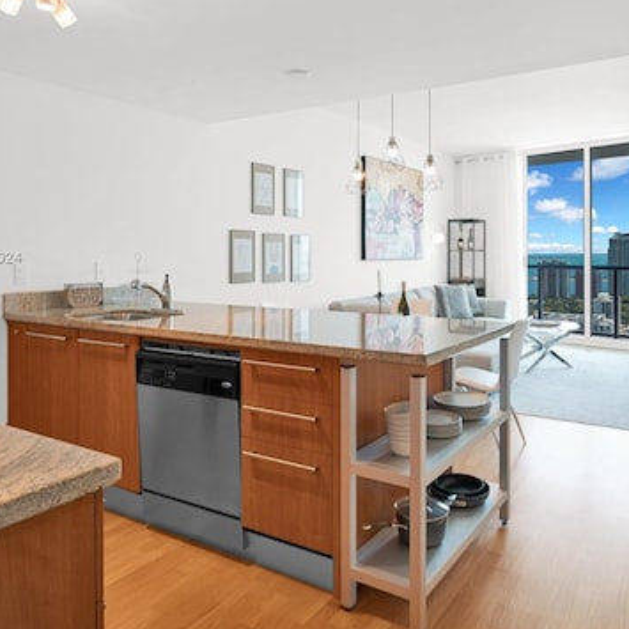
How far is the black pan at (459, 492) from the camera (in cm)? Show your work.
Opposite edges: (429, 485), (489, 495)
True span: about 26.2 cm
Apparent span = sqrt((489 - 429)^2 + (495 - 485)^2) = 61 px
Focal length: about 560 px
Distance from the camera = focal length * true span / apparent span = 560 * 26.2 / 61 = 240.5 cm
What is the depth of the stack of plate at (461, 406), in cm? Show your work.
Opposite edges: (432, 397), (489, 410)
True span: about 25.3 cm
Apparent span = sqrt((489 - 432)^2 + (410 - 397)^2) = 58 px
Distance from the camera = focal length * true span / apparent span = 560 * 25.3 / 58 = 244.3 cm
